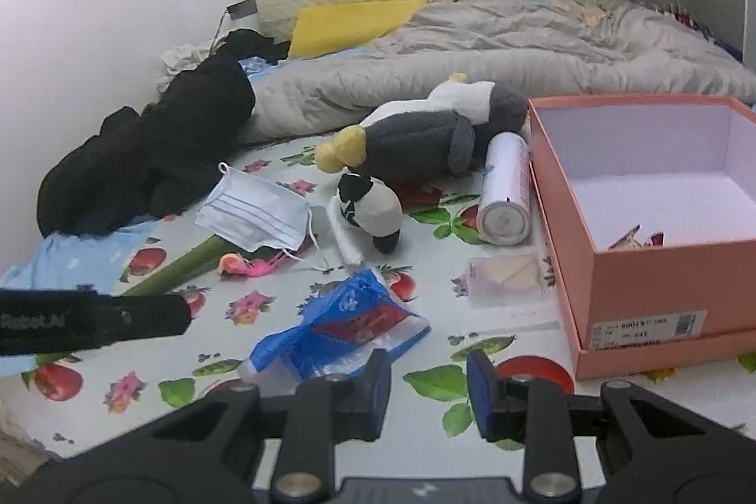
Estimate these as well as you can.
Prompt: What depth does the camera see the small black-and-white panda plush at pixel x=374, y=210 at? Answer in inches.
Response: Approximately 18.1 in.

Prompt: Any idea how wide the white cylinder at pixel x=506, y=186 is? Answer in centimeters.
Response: roughly 5.5 cm

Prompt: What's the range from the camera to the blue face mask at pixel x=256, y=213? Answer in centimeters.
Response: 53.0 cm or so.

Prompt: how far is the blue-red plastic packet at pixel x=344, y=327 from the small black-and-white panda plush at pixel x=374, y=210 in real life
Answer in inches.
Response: 6.2 in or so.

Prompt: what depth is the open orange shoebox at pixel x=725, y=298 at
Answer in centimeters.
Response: It's about 26.1 cm away.

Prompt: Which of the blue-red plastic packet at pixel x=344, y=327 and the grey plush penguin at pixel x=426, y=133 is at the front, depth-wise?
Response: The blue-red plastic packet is closer to the camera.

